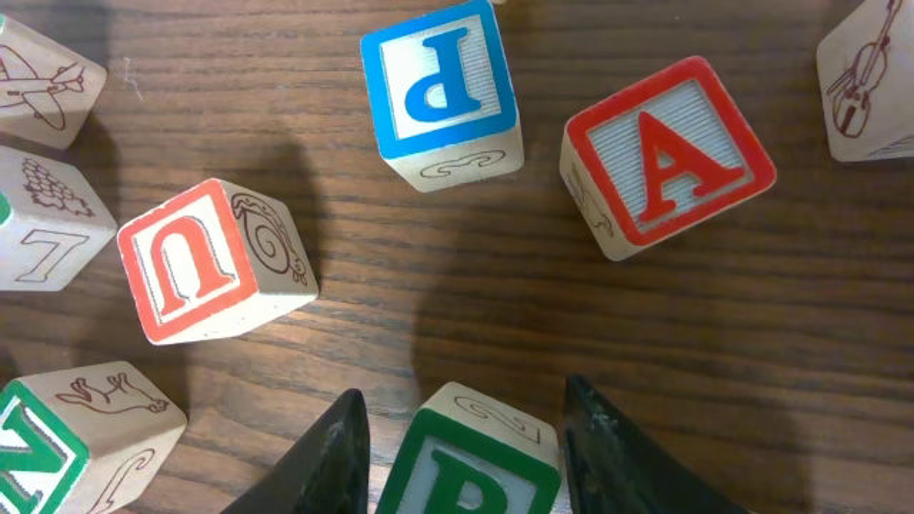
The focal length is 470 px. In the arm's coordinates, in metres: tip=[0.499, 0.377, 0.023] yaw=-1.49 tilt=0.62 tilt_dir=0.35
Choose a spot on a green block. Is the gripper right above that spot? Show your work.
Green block: at (477, 464)
Where the gripper would land: (451, 424)
Error right in the picture ≈ 0.005 m
Error up in the picture ≈ -0.006 m
Picture right, in the arm's axes = (cos(yaw), sin(yaw)) = (cos(-1.49), sin(-1.49)) = (0.081, -0.997)
Picture up, in the arm's axes = (-sin(yaw), cos(yaw)) = (0.997, 0.081)
Move = error right · picture right + error up · picture up = 0.005 · (0.081, -0.997) + (-0.006) · (0.997, 0.081) = (-0.006, -0.005) m
New position = tip + move = (0.499, 0.377) + (-0.006, -0.005) = (0.493, 0.372) m
Distance to move = √((-0.006)² + (-0.005)²) = 0.008 m
Lined up (within 0.02 m)? 0.008 < 0.02, so yes
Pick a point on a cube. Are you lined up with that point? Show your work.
Cube: at (436, 63)
Where the gripper would land: (451, 424)
Error right in the picture ≈ -0.002 m
Error up in the picture ≈ 0.074 m
Picture right, in the arm's axes = (cos(yaw), sin(yaw)) = (cos(-1.49), sin(-1.49)) = (0.081, -0.997)
Picture up, in the arm's axes = (-sin(yaw), cos(yaw)) = (0.997, 0.081)
Move = error right · picture right + error up · picture up = -0.002 · (0.081, -0.997) + 0.074 · (0.997, 0.081) = (0.074, 0.008) m
New position = tip + move = (0.499, 0.377) + (0.074, 0.008) = (0.573, 0.385) m
Distance to move = √(0.074² + 0.008²) = 0.074 m
Lined up (within 0.02 m)? 0.074 ≥ 0.02, so no
